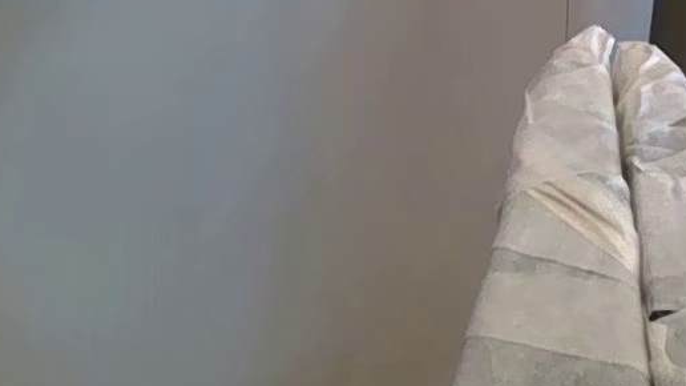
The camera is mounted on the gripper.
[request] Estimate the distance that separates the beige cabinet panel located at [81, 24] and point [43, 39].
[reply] about 0.010 m
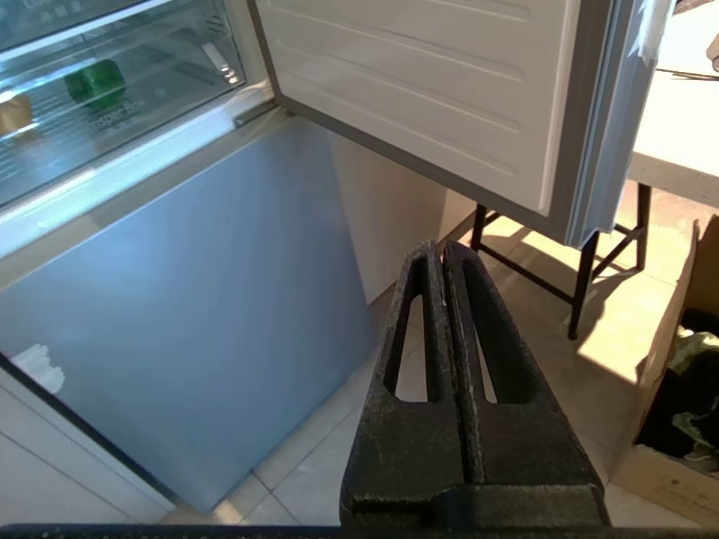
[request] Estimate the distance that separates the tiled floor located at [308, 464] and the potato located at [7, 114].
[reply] about 0.949 m
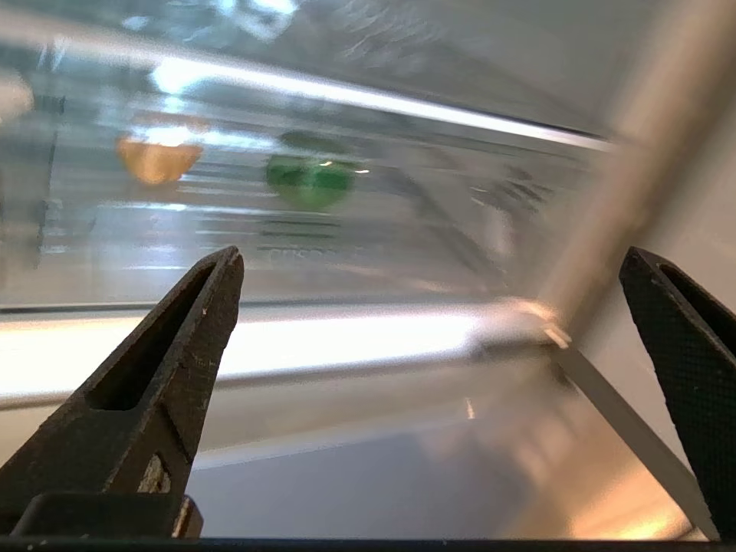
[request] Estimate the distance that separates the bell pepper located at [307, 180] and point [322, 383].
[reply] about 0.161 m
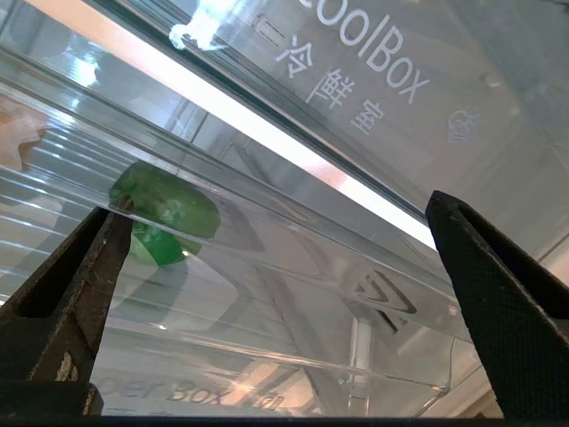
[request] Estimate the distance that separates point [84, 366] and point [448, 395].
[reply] about 0.292 m
